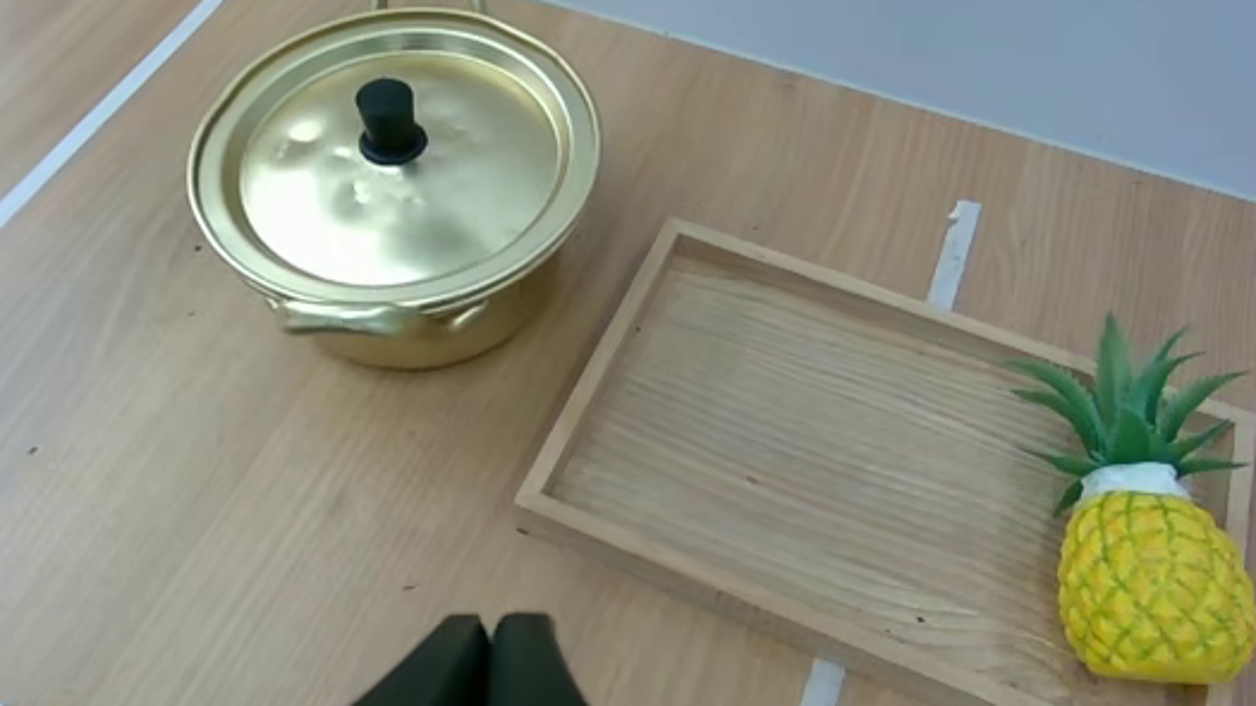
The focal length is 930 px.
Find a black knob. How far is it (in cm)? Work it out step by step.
Pixel: (391, 118)
Endpoints: (374, 80), (399, 164)
Apparent size = sqrt((399 - 374)^2 + (164 - 80)^2) = 88 px
Actual size ≈ 3.4 cm
Distance = focal length * actual size / apparent size = 930 * 3.4 / 88 = 35.9 cm
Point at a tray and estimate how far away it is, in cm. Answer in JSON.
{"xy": [833, 441], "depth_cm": 38.7}
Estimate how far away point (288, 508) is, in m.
0.38
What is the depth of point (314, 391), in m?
0.41
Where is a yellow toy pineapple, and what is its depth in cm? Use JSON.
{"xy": [1151, 575], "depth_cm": 30.0}
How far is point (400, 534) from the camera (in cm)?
37.5
